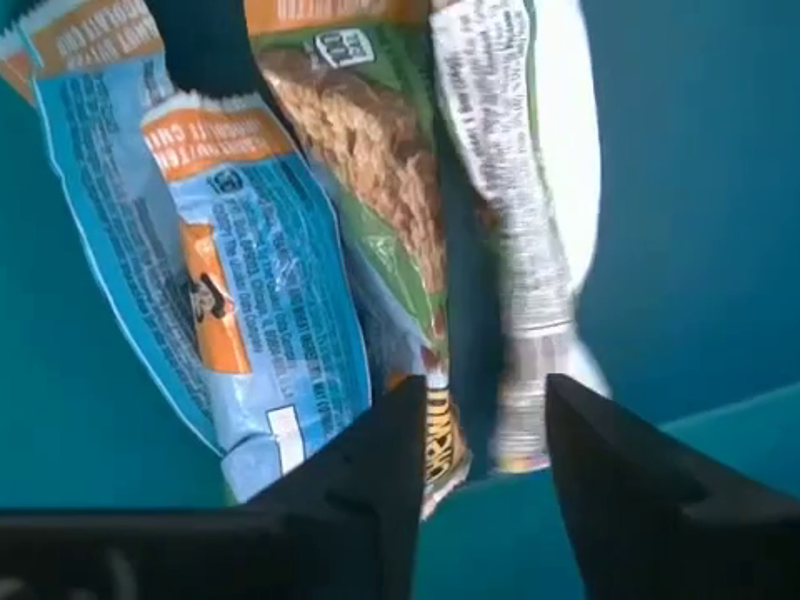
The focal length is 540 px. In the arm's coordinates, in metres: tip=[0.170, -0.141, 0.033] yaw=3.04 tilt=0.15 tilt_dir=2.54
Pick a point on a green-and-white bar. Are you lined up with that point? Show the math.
Green-and-white bar: pixel (520, 187)
Where the gripper would land: (455, 312)
Error right in the image: about 0.010 m
Error up in the image: about 0.038 m
Image right, in the arm's axes = (cos(yaw), sin(yaw)) = (cos(3.04), sin(3.04)) = (-0.995, 0.101)
Image up, in the arm's axes = (-sin(yaw), cos(yaw)) = (-0.101, -0.995)
Move = error right * image right + error up * image up = 0.010 * (-0.995, 0.101) + 0.038 * (-0.101, -0.995) = (-0.014, -0.037) m
Goal = tip + move = (0.170, -0.141) + (-0.014, -0.037) = (0.156, -0.178) m
Length of the move = sqrt((-0.014)^2 + (-0.037)^2) = 0.040 m
Lined up (within 0.02 m)? 0.040 >= 0.02, so no
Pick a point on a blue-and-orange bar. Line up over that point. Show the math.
Blue-and-orange bar: pixel (219, 284)
Where the gripper would land: (455, 312)
Error right in the image: about -0.049 m
Error up in the image: about 0.025 m
Image right, in the arm's axes = (cos(yaw), sin(yaw)) = (cos(3.04), sin(3.04)) = (-0.995, 0.101)
Image up, in the arm's axes = (-sin(yaw), cos(yaw)) = (-0.101, -0.995)
Move = error right * image right + error up * image up = -0.049 * (-0.995, 0.101) + 0.025 * (-0.101, -0.995) = (0.046, -0.030) m
Goal = tip + move = (0.170, -0.141) + (0.046, -0.030) = (0.216, -0.171) m
Length of the move = sqrt(0.046^2 + (-0.030)^2) = 0.055 m
Lined up already (within 0.02 m)? 0.055 >= 0.02, so no
